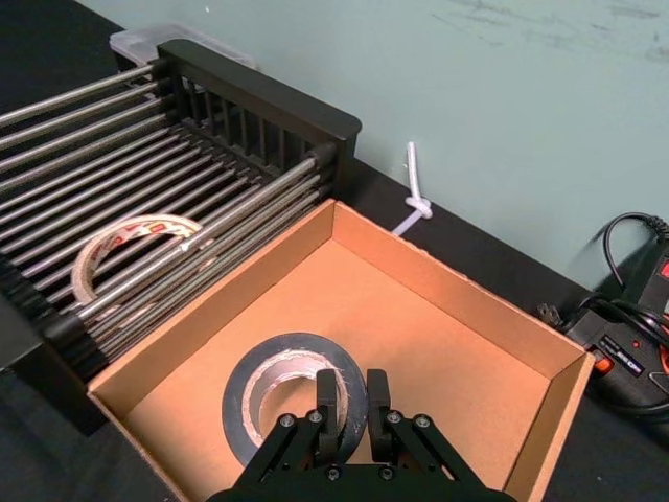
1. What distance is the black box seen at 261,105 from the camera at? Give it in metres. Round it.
0.31 metres.
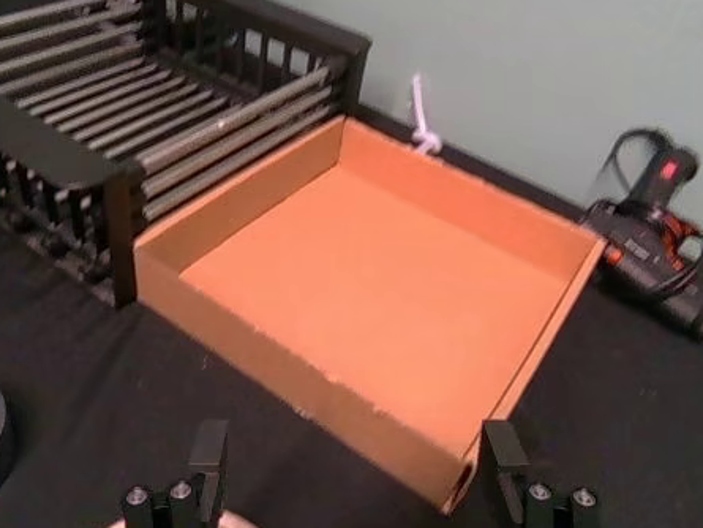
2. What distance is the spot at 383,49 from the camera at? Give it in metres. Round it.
0.53 metres.
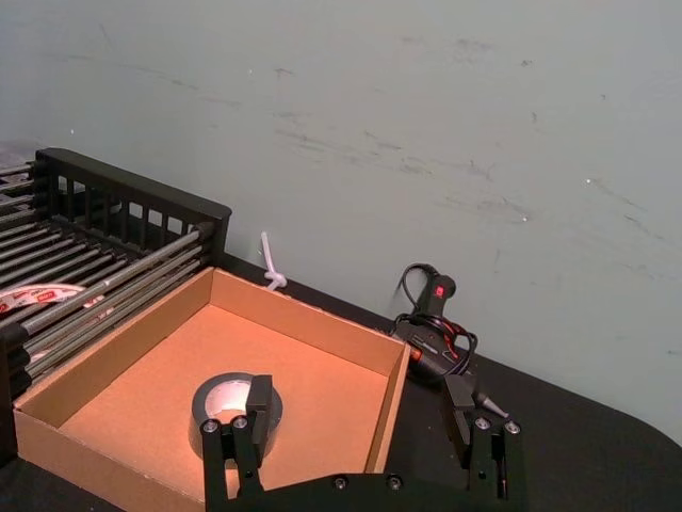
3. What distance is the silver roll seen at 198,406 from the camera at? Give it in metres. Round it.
0.27 metres.
